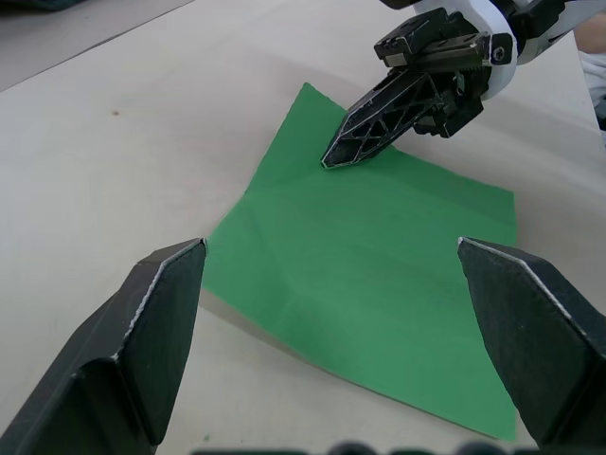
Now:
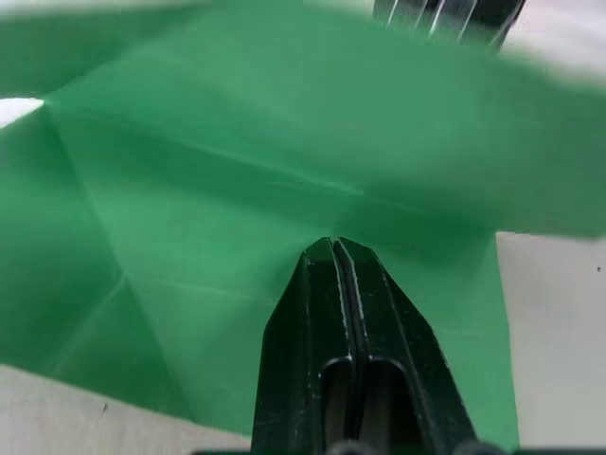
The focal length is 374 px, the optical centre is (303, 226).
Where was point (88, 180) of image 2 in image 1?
[249, 259]
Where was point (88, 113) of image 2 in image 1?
[252, 218]
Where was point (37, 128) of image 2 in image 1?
[224, 225]
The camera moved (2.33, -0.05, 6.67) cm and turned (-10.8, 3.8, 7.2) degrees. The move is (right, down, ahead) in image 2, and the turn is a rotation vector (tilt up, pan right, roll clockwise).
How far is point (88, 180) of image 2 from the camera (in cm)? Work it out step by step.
Same point in image 1: (249, 259)
Lens distortion: small
Corrected for the turn = (249, 259) rotated by (10.8, -3.8, -7.2) degrees = (224, 197)
Shift in x = 224 - 88 = 136 px
Pixels from centre = 224 - 303 = -79 px
Depth = (focal length · move right - pixels from centre · move ahead) / shift = (374 · 2.33 - (-79) · 6.67) / 136 = (871.42 - (-526.93)) / 136 = 1398.35 / 136 = 10.3 cm
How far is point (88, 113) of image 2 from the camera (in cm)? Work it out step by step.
Same point in image 1: (252, 218)
Lens distortion: small
Corrected for the turn = (252, 218) rotated by (10.8, -3.8, -7.2) degrees = (220, 154)
Shift in x = 220 - 88 = 132 px
Pixels from centre = 220 - 303 = -83 px
Depth = (focal length · move right - pixels from centre · move ahead) / shift = (374 · 2.33 - (-83) · 6.67) / 132 = (871.42 - (-553.61)) / 132 = 1425.03 / 132 = 10.8 cm
